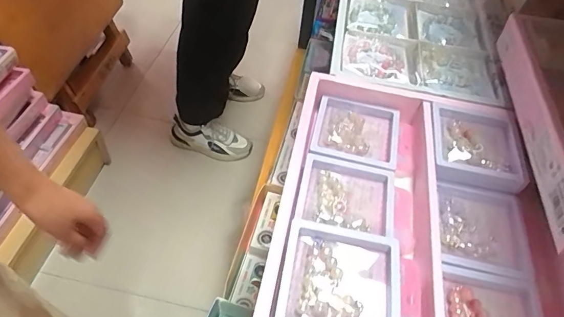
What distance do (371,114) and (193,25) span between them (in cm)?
87.9

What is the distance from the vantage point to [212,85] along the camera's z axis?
4.330 ft

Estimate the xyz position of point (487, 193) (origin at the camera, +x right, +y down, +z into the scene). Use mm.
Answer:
(205, 34, 399)

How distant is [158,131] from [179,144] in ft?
0.64

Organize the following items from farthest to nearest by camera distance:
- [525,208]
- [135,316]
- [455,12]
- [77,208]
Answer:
[135,316]
[455,12]
[77,208]
[525,208]

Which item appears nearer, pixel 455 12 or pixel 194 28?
pixel 455 12

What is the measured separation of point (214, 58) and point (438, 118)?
35.63 inches

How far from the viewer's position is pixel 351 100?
18.08 inches

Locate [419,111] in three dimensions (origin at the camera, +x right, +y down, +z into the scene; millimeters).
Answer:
(154, -53, 448)

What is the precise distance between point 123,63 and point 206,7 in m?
0.62

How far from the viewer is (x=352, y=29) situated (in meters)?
0.53

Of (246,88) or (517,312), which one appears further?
(246,88)

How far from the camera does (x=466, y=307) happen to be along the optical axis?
1.077 feet

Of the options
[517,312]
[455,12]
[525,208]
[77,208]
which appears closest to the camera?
[517,312]

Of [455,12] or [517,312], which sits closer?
[517,312]

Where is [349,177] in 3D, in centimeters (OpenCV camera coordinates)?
(6.8, 1.9, 40.3)

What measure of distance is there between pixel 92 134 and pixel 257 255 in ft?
2.43

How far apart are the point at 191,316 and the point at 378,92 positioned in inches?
31.37

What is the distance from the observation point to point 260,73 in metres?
1.47

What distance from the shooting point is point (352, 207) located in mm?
388

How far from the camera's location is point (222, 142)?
4.162 ft

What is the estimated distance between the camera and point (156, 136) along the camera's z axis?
57.65 inches

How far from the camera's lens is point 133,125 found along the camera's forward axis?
1.47m
